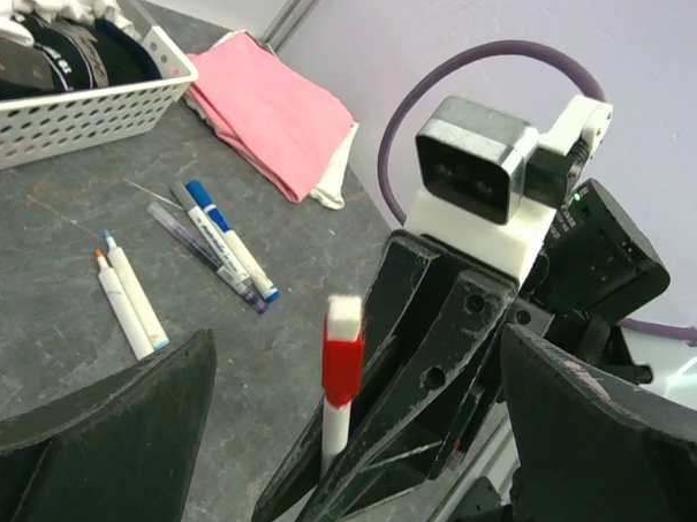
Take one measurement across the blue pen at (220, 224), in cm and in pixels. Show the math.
Real size ≈ 14.1 cm
Endpoints: (190, 182), (274, 299)
Size in pixels = √((274 - 190)² + (299 - 182)²) = 144 px
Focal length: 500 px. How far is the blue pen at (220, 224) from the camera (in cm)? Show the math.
Distance from the camera = focal length · real size / size in pixels = 500 · 14.1 / 144 = 49.0 cm
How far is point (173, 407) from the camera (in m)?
0.113
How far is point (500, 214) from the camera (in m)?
0.204
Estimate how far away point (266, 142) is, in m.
0.598
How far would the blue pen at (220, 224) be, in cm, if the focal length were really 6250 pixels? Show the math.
Distance from the camera = focal length · real size / size in pixels = 6250 · 14.1 / 144 = 612.0 cm
